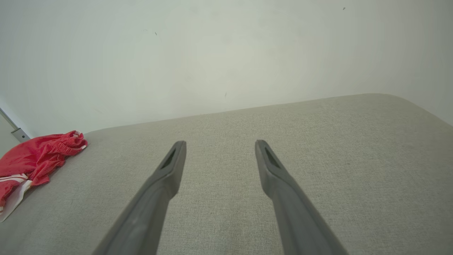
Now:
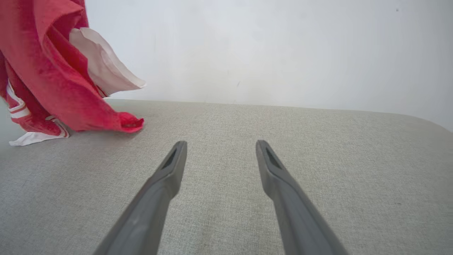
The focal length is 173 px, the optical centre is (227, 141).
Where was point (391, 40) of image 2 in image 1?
[346, 33]
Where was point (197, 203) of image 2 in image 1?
[203, 189]
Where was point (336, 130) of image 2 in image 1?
[305, 118]
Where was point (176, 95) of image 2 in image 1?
[174, 112]
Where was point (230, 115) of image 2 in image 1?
[221, 121]
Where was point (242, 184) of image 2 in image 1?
[233, 170]
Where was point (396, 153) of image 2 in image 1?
[352, 127]
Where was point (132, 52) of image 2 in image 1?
[131, 84]
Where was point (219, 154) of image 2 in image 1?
[215, 153]
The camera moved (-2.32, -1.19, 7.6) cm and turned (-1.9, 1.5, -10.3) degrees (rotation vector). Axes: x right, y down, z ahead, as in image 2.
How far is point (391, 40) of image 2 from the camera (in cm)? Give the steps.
In image 1: (346, 33)
Lens distortion: too large to triangulate
Depth: about 39.3 cm
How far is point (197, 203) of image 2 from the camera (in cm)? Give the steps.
In image 1: (203, 189)
Lens distortion: small
With the camera's turn undone = (203, 189) rotated by (1.9, -1.5, 10.3) degrees = (191, 178)
Parallax in y = 178 - 203 = -25 px
Pixels from centre = 178 - 141 = 37 px
Depth = (focal length * move down - pixels from centre * move ahead) / parallax = (173 * (-1.19) - 37 * 7.6) / (-25) = (-205.87 - 281.2) / (-25) = -487.07 / (-25) = 19.5 cm
